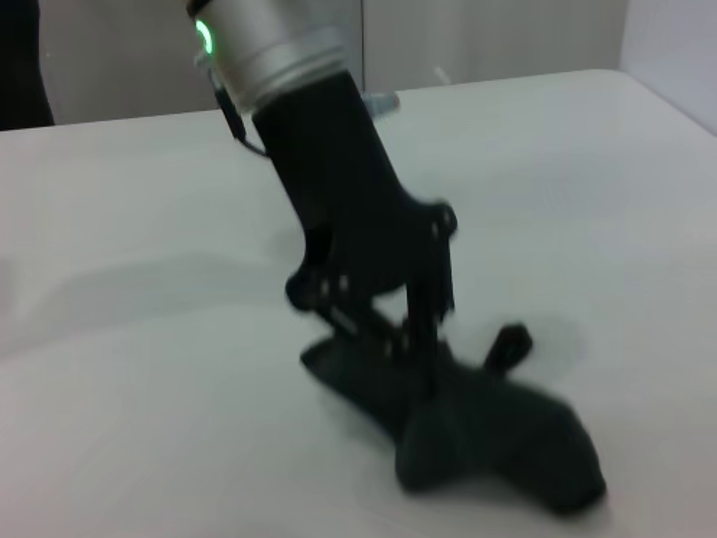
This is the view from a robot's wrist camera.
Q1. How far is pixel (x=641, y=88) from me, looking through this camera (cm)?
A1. about 78.3 centimetres

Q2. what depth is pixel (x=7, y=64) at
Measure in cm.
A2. about 110.4 centimetres

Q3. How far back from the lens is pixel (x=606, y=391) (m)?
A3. about 0.448 metres

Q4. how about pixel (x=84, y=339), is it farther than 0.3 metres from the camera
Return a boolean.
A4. true

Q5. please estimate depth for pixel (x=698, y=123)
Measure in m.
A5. about 0.722 metres

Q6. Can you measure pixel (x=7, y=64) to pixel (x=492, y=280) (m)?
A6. about 0.813 metres

